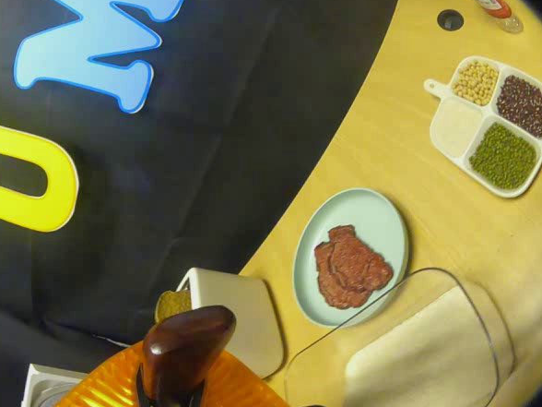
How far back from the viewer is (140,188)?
1.779 feet

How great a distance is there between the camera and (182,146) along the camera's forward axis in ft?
1.688

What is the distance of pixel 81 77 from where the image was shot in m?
0.401

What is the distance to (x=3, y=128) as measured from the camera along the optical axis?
39.8cm

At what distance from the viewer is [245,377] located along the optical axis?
96 mm

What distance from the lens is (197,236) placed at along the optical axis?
2.058 feet

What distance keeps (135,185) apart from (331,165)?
1.243 ft

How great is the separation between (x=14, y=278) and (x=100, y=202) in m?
0.429

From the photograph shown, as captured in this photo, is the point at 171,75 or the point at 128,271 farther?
the point at 128,271

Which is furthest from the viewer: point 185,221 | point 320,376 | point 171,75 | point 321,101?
point 185,221

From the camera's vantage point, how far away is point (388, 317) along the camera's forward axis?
0.317 meters

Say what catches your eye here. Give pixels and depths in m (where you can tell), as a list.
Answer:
- pale green plate (385, 217): 0.378 m
- dark wooden spoon (183, 347): 0.073 m
- wooden table (404, 115): 0.394 m
- clear rice container (412, 374)

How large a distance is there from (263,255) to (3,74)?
0.698 metres

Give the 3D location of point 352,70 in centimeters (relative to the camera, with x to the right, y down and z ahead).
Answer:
(17.2, -26.8, 48.8)

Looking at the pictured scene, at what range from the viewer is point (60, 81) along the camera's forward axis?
394 millimetres

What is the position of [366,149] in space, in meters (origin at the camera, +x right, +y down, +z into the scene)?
(0.160, -0.095, 0.460)

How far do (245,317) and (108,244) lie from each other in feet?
1.243

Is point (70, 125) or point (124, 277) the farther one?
point (124, 277)
